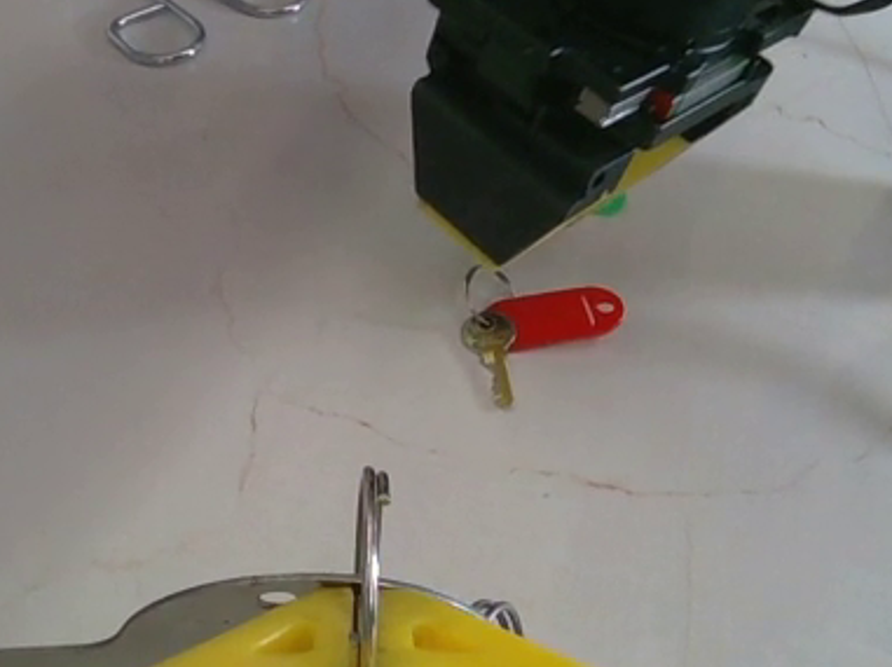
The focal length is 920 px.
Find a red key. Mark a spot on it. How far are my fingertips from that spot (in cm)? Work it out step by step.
Where the fingertips would meet: at (368, 643), depth: about 9.4 cm
Red key: at (581, 312), depth: about 31.1 cm
Ahead = object depth - fingertip depth = 31.1 - 9.4 = 21.7 cm
Right of the fingertips: about 7.6 cm
Down from the fingertips: about -3.1 cm
Total distance = sqrt(ahead^2 + right^2 + down^2) = sqrt(21.7^2 + 7.6^2 + (-3.1)^2) = 23.2 cm
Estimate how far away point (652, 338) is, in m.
0.320
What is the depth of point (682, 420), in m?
0.296
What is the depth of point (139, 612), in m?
0.238
